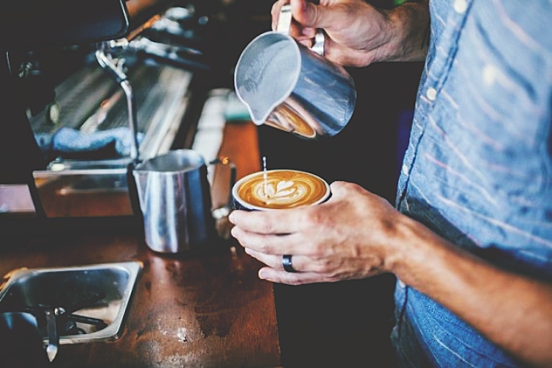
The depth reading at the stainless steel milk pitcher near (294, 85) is 64.5 cm.
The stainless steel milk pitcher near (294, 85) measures 9.6 cm across.
